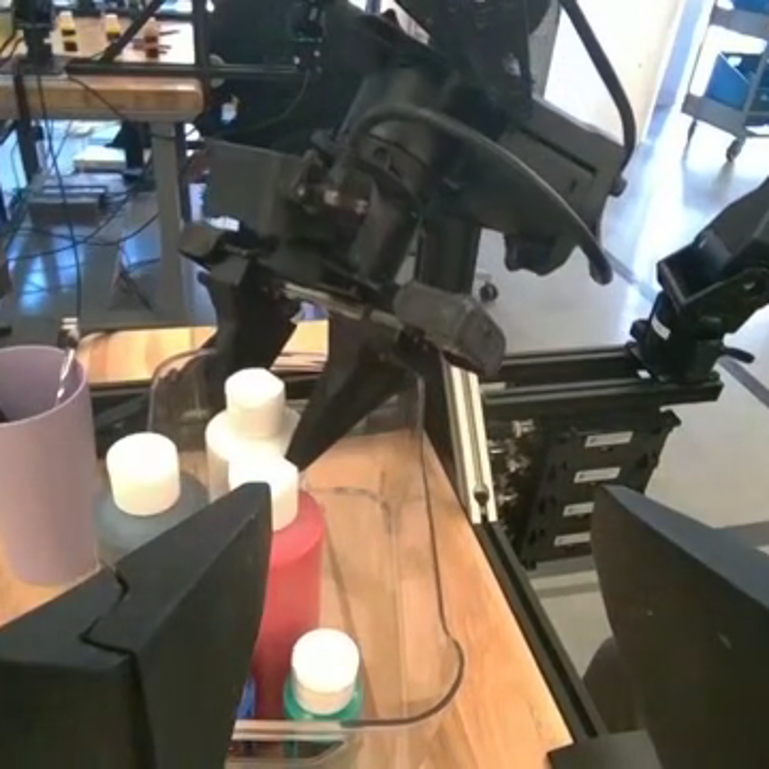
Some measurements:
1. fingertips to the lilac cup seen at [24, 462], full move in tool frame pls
left: 19.4 centimetres / down: 10.5 centimetres / forward: 23.3 centimetres
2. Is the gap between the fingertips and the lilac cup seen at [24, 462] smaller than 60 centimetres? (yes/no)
yes
